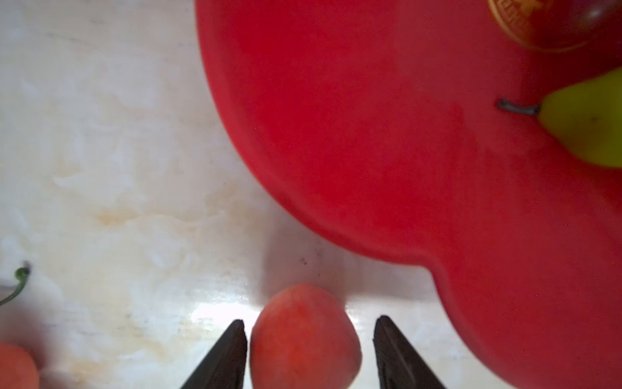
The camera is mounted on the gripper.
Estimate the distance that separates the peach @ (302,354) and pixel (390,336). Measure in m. About 0.029 m.
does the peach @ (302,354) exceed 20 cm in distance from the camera No.
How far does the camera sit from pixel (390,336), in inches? About 3.2 in.
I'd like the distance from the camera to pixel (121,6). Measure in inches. About 3.6 in.
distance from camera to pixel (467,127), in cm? About 10.0 cm.
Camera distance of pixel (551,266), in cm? About 8.5 cm.
